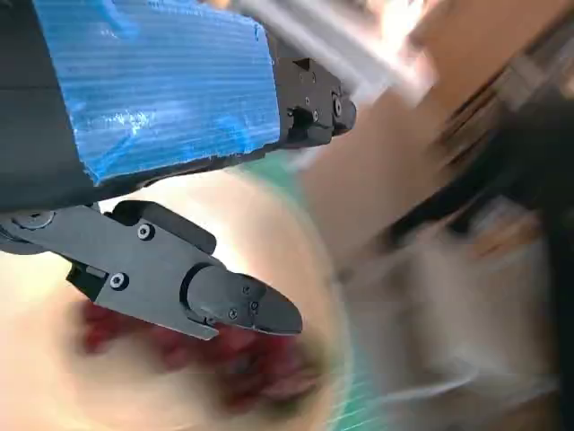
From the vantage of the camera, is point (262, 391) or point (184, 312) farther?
point (262, 391)

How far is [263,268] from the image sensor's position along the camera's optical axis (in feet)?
1.054

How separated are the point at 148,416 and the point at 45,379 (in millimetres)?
63

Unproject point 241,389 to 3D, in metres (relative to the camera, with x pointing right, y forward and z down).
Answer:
(-0.030, 0.238, 0.116)

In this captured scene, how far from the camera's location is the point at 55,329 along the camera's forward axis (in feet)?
0.720

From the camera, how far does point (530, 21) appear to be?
2.184m

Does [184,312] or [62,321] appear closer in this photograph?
[184,312]

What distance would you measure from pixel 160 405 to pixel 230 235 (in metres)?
0.149

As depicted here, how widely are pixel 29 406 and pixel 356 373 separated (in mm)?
243

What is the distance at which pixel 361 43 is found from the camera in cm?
100.3

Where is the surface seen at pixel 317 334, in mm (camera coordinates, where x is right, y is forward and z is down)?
(26, 284, 94)

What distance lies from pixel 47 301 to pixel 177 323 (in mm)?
176

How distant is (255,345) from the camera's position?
224 millimetres

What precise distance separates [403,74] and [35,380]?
1.110 metres

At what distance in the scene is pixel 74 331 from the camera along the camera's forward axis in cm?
22.5

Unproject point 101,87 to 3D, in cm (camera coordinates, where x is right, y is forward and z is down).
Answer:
(-2.6, 4.9, -1.8)

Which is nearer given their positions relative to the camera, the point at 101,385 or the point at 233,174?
the point at 101,385

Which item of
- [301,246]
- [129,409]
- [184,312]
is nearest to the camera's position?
[184,312]

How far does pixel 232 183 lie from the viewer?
0.326 metres

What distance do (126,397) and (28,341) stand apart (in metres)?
0.068

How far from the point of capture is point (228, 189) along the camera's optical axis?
327mm

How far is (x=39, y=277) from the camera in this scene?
23.4 centimetres

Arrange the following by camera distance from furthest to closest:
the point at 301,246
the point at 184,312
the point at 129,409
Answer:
the point at 301,246 > the point at 129,409 > the point at 184,312
